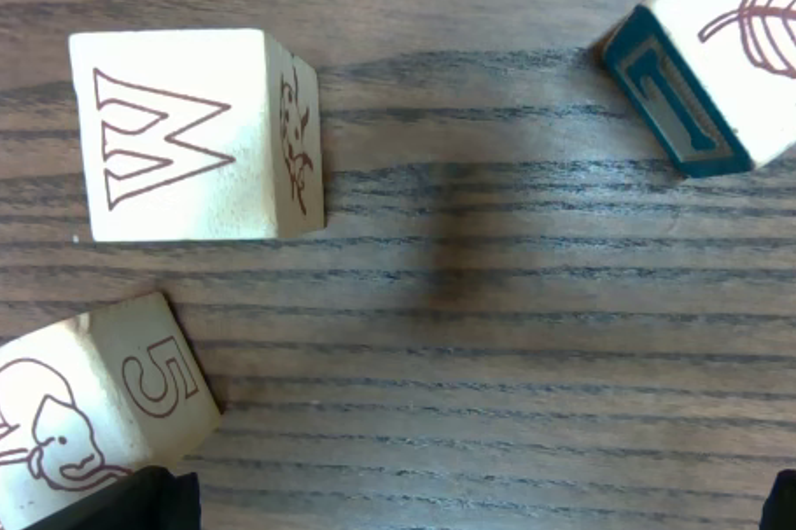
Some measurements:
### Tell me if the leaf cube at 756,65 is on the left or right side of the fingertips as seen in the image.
right

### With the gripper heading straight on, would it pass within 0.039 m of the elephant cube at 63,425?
No

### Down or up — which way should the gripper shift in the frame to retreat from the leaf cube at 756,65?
down

